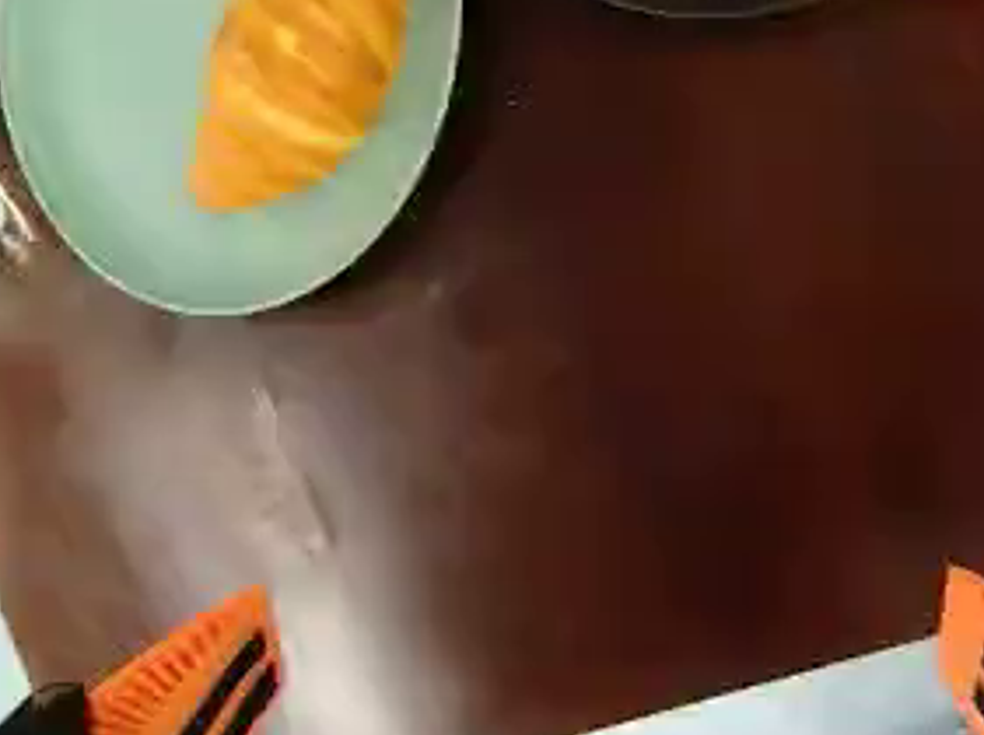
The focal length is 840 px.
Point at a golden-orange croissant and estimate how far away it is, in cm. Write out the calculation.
Position in the image: (302, 54)
Opposite edges: (213, 44), (389, 73)
Size in the image = sqrt((389 - 213)^2 + (73 - 44)^2) = 178 px
True size: about 6.8 cm
Depth = focal length * true size / size in the image = 840 * 6.8 / 178 = 32.1 cm
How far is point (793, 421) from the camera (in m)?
0.325
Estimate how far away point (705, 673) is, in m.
0.349
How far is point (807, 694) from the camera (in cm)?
107.7
